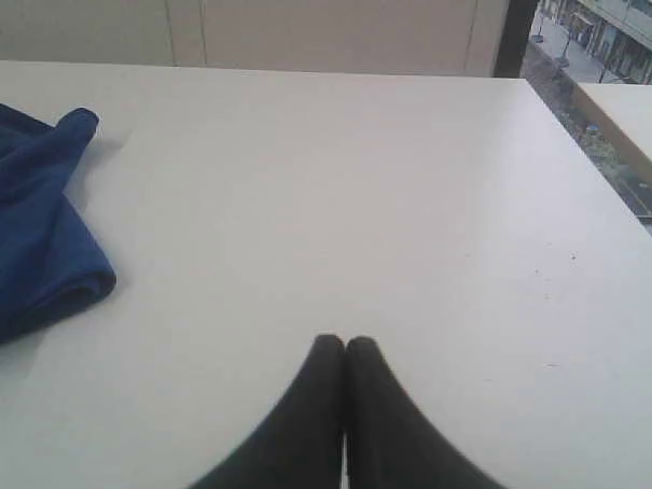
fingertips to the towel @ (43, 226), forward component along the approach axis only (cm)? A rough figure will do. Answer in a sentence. Measured along the approach axis, the fingertips are short of the towel @ (43, 226) by 26 centimetres.
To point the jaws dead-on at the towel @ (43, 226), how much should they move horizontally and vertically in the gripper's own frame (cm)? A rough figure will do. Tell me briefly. Move the gripper 21 centimetres left and 5 centimetres down.
